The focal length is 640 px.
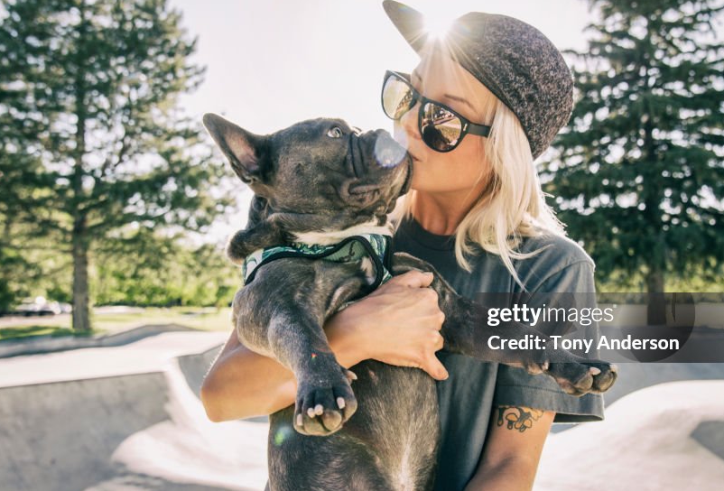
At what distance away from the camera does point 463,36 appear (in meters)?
2.79

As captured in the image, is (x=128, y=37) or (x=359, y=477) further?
(x=128, y=37)

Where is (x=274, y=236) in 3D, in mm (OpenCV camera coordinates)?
(-372, -41, 2768)

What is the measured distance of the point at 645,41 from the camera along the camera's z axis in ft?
75.0

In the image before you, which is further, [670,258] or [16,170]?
[16,170]

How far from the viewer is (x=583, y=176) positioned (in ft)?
72.2

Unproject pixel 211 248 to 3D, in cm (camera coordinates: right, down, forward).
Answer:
(-679, 13, 2933)

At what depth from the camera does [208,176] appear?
27935 mm

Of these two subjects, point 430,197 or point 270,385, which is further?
point 430,197

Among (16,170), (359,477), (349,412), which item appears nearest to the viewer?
(349,412)

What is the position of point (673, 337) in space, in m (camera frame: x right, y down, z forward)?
(4.66, 1.37, 9.49)

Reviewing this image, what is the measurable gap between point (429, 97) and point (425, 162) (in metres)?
0.30

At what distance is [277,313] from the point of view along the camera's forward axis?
90.2 inches

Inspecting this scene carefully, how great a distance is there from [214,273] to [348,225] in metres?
27.3

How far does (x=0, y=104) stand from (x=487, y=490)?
2983cm

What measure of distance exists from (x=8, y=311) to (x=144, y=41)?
2995 centimetres

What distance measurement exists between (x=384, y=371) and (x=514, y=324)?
56cm

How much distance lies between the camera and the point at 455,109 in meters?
2.88

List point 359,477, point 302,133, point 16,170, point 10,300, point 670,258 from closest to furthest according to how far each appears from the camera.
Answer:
point 359,477 → point 302,133 → point 670,258 → point 16,170 → point 10,300

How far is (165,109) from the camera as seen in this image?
29358 millimetres

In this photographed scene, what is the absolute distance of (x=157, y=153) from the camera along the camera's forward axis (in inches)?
1131

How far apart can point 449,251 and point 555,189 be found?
20.9 metres

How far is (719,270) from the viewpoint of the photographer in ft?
71.5
